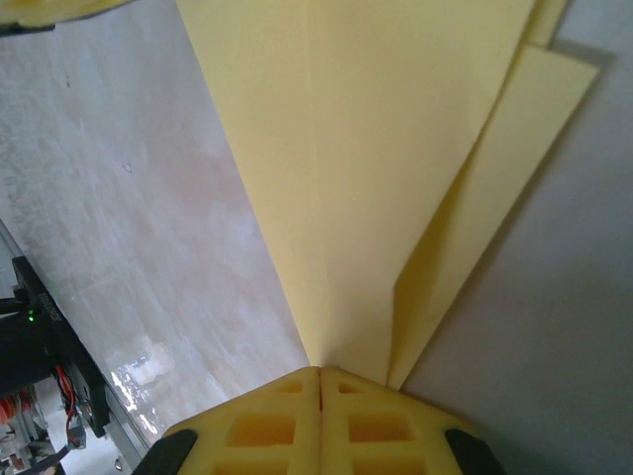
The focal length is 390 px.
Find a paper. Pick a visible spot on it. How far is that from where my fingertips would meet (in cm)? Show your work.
Where the fingertips would meet: pixel (319, 388), depth: about 9.3 cm
Paper: pixel (548, 83), depth: about 4.7 cm
Forward = object depth - fingertip depth = 4.7 - 9.3 = -4.6 cm
Right of the fingertips: about 2.8 cm
Down from the fingertips: about -5.5 cm
Straight-line distance = sqrt(forward^2 + right^2 + down^2) = sqrt((-4.6)^2 + 2.8^2 + (-5.5)^2) = 7.7 cm
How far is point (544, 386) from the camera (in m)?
0.06
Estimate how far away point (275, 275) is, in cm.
9.8
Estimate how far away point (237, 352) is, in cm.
12.3
